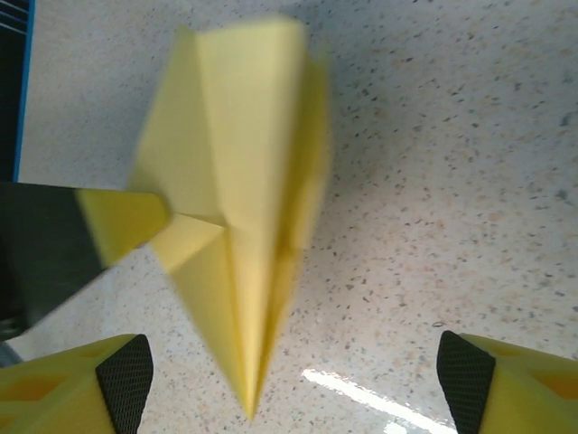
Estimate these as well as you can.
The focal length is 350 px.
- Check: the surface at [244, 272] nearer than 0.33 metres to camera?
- yep
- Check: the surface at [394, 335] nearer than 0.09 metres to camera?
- nope
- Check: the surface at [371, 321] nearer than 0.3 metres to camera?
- yep
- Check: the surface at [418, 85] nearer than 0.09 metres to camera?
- nope
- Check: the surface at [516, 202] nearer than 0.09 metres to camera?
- nope
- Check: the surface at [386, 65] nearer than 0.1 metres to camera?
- nope
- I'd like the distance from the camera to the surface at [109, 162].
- That's 0.390 metres.
